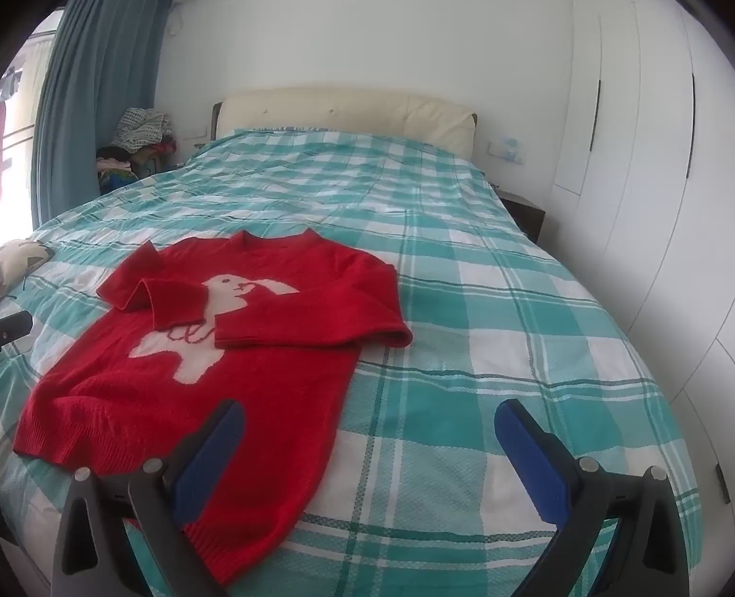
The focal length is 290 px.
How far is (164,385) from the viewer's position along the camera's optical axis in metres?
0.217

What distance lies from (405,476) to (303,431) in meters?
0.084

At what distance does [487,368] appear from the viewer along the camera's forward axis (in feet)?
0.973

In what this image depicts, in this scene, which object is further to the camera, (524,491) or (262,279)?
(262,279)

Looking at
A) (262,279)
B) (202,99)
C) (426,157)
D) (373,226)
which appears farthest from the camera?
(202,99)

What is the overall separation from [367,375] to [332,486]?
118 millimetres

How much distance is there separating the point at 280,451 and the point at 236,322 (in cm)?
16.9

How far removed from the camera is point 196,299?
0.337 metres

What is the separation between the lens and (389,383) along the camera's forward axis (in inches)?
10.52

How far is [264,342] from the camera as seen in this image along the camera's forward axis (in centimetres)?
28.4

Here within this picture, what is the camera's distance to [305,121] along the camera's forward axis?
4.919 feet

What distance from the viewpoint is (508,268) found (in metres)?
0.481

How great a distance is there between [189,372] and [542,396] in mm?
357

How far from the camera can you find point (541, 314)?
366mm

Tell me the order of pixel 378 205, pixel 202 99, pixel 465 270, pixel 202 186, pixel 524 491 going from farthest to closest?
pixel 202 99, pixel 202 186, pixel 378 205, pixel 465 270, pixel 524 491

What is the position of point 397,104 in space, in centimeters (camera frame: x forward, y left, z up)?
(145.4, -17.2, 114.5)

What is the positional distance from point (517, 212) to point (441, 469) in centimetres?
166.5

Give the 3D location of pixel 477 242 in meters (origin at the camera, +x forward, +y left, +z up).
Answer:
(0.590, -0.234, 0.122)

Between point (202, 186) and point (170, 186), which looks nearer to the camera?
point (202, 186)

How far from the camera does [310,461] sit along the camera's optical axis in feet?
0.598

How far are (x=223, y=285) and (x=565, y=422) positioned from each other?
1.480 feet

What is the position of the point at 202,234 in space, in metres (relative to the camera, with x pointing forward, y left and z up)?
(0.512, 0.327, 0.131)

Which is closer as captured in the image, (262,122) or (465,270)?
(465,270)
